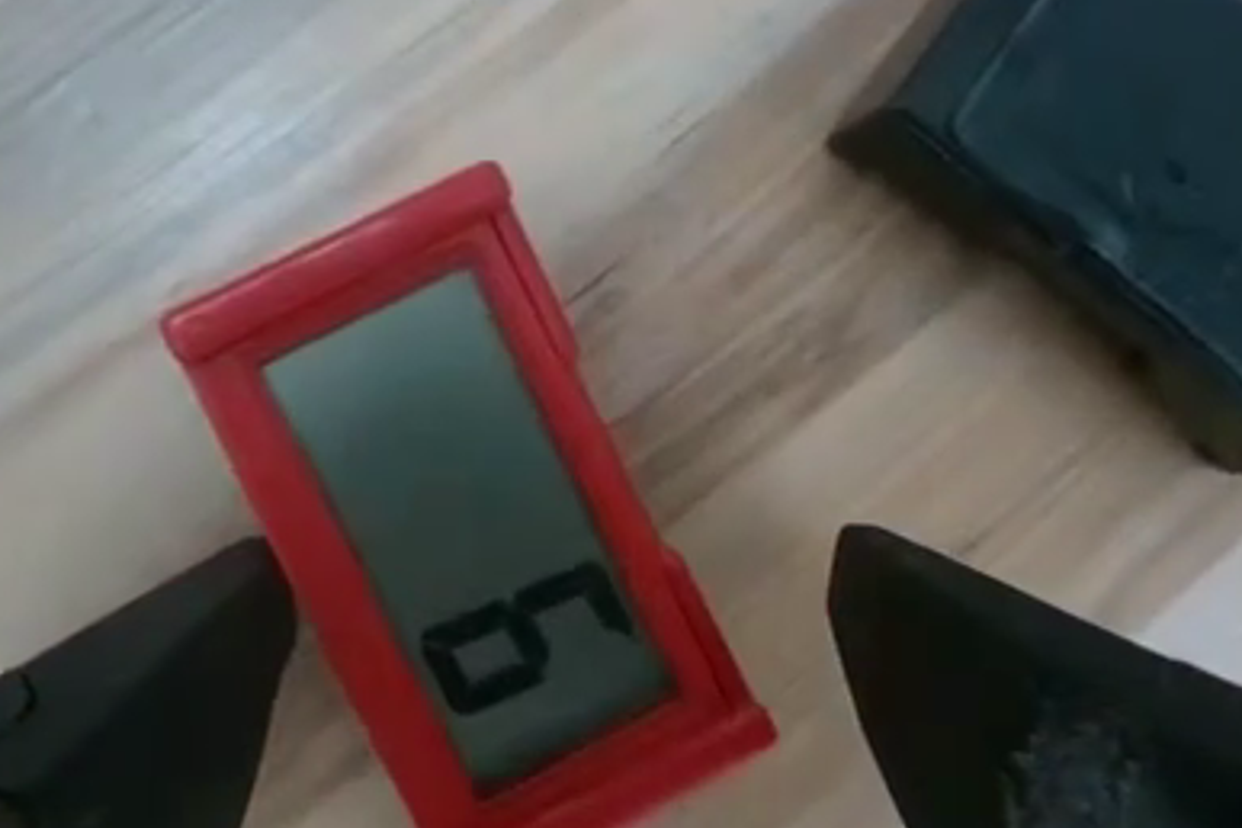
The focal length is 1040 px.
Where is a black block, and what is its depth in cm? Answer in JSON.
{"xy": [1112, 117], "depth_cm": 9.3}
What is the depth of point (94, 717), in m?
0.07
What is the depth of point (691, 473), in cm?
10.5
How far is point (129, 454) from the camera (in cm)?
10.1
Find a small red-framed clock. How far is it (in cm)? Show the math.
Pixel: (483, 637)
Edges: (325, 239), (618, 824)
Size in pixels = sqrt((618 - 325)^2 + (824 - 239)^2) = 654 px
Actual size: about 6.0 cm
Depth = focal length * actual size / size in pixels = 1040 * 6.0 / 654 = 9.5 cm
